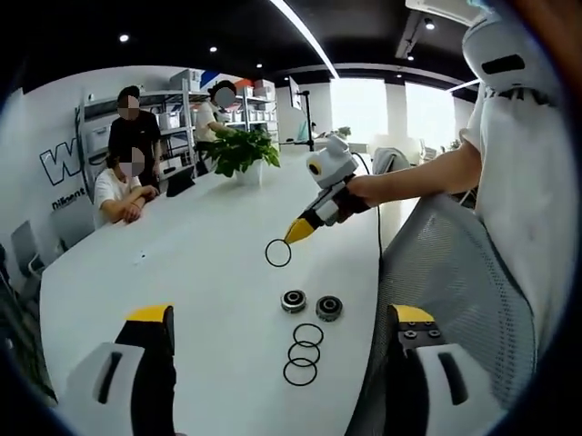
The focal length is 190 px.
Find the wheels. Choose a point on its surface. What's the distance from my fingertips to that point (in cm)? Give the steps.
Where the fingertips would meet: pixel (292, 310), depth ~ 11.6 cm
Wheels: pixel (293, 301), depth ~ 28.7 cm
Forward = object depth - fingertip depth = 28.7 - 11.6 = 17.1 cm
Right of the fingertips ~ 0.7 cm
Down from the fingertips ~ 6.9 cm
Straight-line distance = sqrt(forward**2 + right**2 + down**2) = sqrt(17.1**2 + 0.7**2 + 6.9**2) = 18.5 cm
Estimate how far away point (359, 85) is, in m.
4.252
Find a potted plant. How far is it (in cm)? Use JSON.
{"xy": [237, 150], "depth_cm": 83.8}
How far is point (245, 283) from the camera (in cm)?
35.2
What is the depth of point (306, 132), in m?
2.130
